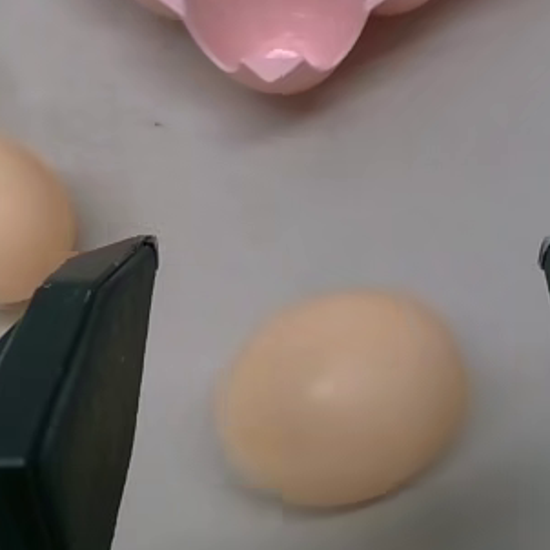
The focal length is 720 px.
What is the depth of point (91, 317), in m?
0.073
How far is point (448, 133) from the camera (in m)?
0.186
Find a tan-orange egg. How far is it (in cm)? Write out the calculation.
Pixel: (345, 396)
Opposite edges: (221, 434), (463, 365)
Span in pixels = sqrt((463 - 221)^2 + (434 - 365)^2) = 252 px
True span ≈ 4.8 cm
Distance = focal length * true span / span in pixels = 720 * 4.8 / 252 = 13.7 cm
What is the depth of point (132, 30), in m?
0.215
